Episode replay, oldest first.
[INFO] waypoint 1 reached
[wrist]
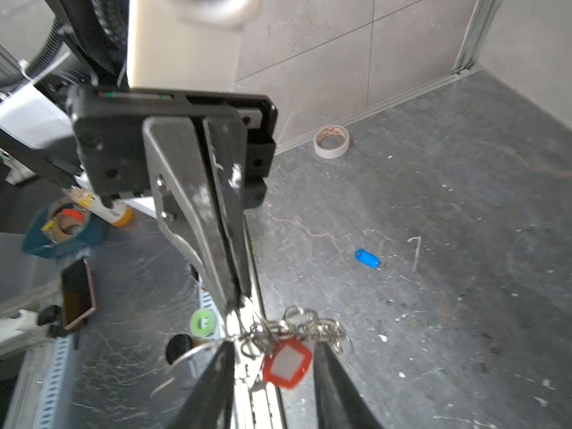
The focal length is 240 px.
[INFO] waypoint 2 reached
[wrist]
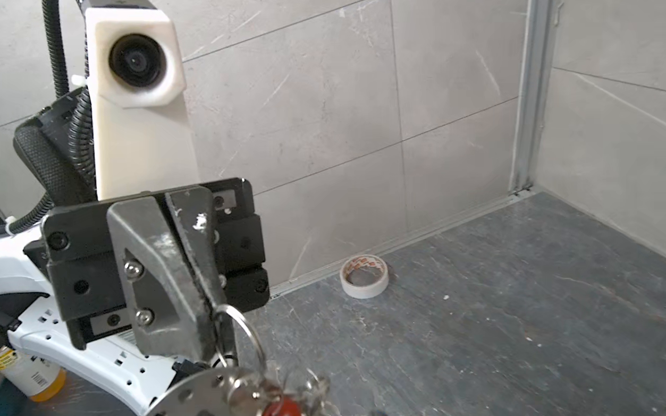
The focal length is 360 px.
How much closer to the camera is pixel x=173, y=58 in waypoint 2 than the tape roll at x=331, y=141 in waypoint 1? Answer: 51 cm
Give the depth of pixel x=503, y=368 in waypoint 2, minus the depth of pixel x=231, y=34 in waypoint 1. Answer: 43 cm
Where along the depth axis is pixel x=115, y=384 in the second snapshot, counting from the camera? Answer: Approximately 39 cm
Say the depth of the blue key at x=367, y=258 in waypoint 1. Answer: Approximately 48 cm
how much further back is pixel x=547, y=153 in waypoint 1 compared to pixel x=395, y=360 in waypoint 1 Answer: Approximately 12 cm
